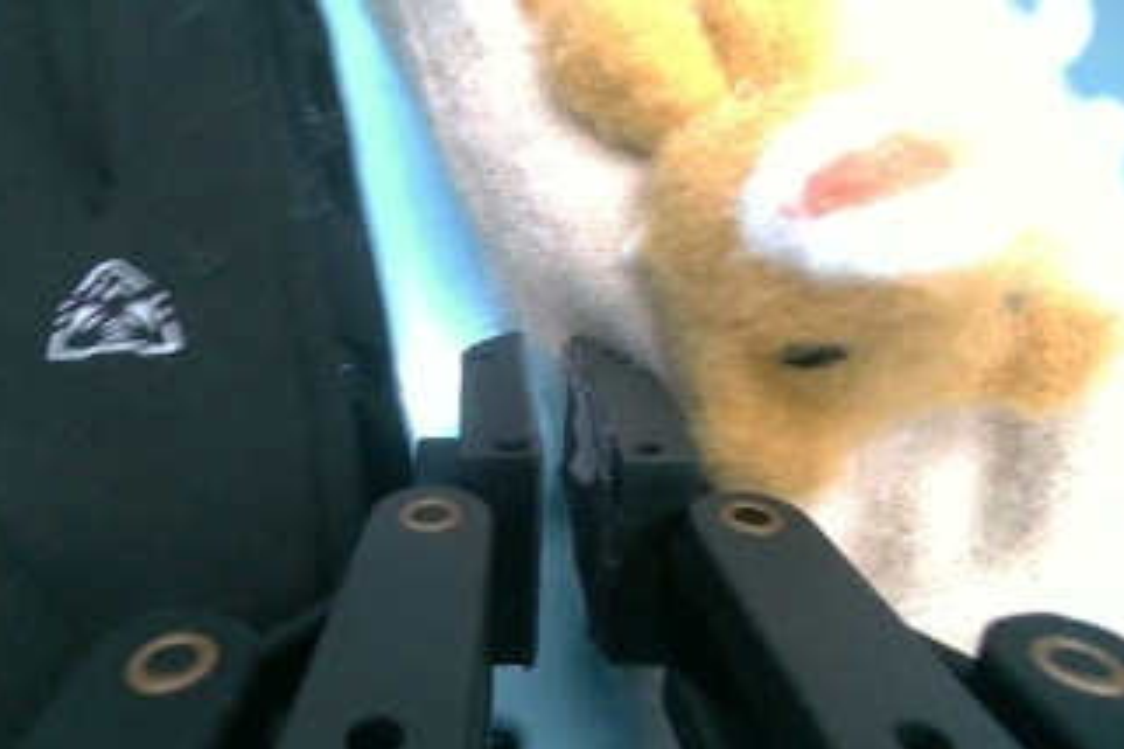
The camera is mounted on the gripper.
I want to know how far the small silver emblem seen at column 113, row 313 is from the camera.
9.3 centimetres
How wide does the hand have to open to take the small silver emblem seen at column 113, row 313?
1.3 centimetres
